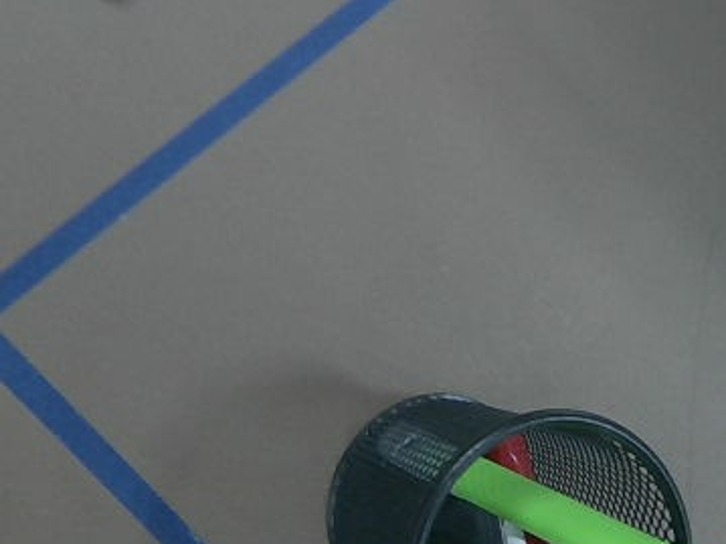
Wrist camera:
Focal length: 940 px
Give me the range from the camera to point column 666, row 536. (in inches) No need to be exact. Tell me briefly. Depth: 11 in.
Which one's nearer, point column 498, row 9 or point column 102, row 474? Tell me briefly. point column 102, row 474
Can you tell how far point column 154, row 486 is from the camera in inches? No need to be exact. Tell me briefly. Somewhere near 13 in.
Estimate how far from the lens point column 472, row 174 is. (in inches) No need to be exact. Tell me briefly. It's 14 in away.
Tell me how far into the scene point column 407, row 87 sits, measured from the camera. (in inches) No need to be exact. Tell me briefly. It's about 14 in away.
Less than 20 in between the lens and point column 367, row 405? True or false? True
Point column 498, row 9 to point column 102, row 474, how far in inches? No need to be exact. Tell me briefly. roughly 9 in
